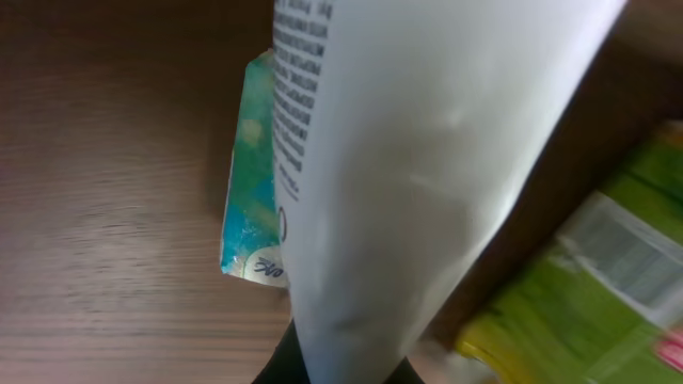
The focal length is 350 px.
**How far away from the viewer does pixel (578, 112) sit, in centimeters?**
10.8 centimeters

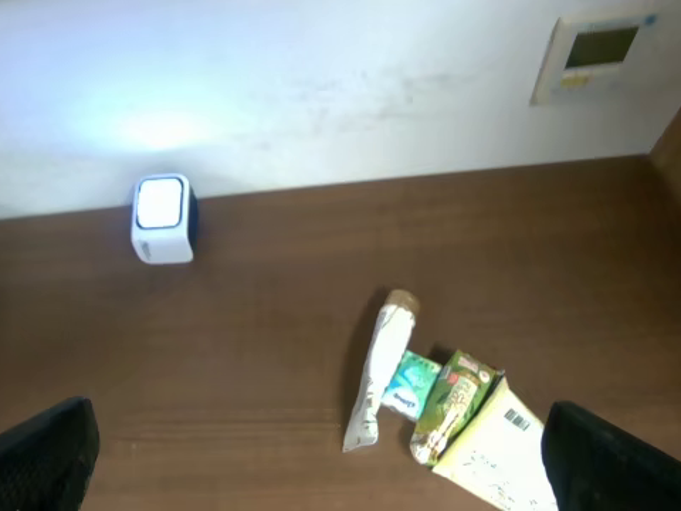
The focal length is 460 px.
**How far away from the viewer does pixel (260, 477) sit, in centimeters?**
54.4 centimeters

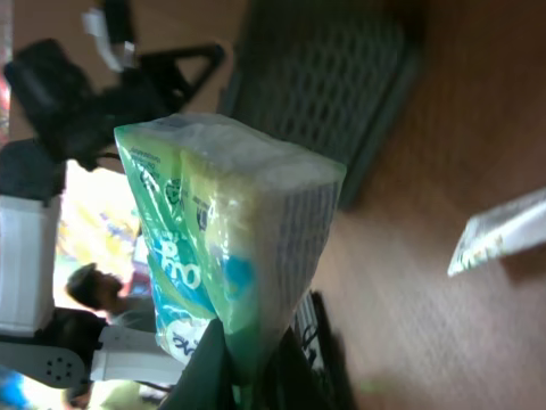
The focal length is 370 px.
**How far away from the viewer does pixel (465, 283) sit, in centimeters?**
40.8 centimeters

